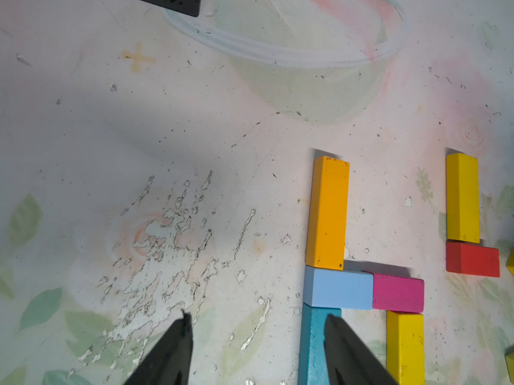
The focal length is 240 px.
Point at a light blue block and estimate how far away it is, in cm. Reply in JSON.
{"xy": [333, 288], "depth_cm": 19.9}
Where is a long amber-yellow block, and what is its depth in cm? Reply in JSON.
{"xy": [326, 213], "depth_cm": 20.5}
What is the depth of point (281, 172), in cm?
21.3
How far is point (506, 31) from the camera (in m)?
0.35
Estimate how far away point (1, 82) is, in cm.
16.0
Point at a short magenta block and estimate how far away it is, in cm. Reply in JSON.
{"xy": [398, 293], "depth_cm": 21.8}
